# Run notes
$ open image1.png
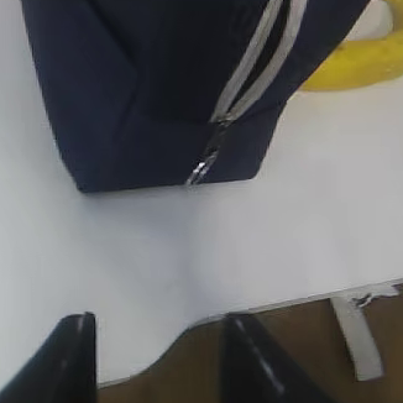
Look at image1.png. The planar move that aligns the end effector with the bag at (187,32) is 14 millimetres right and 45 millimetres up.
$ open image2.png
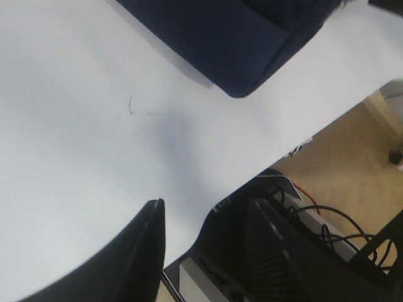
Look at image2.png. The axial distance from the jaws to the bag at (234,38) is 169 millimetres.
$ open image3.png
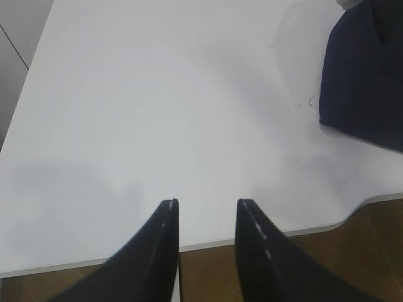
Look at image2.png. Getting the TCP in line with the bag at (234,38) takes 23 millimetres right and 63 millimetres up.
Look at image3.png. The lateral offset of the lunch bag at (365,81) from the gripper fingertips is 186 millimetres right.
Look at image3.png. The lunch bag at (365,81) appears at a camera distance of 363 millimetres.
